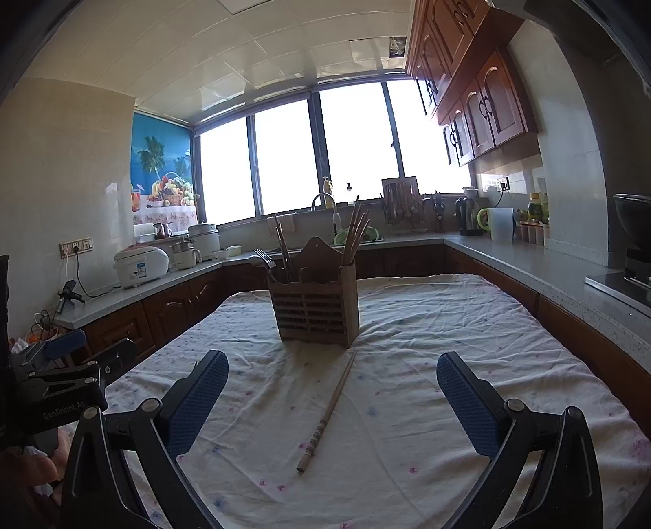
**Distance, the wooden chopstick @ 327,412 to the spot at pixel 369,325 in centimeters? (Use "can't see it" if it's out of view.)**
24.6 cm.

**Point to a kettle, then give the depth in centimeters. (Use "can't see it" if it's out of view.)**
467,215, 129.3 cm

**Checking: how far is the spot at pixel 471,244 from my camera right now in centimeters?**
99.6 cm.

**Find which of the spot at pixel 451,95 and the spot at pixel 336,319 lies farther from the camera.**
The spot at pixel 451,95.

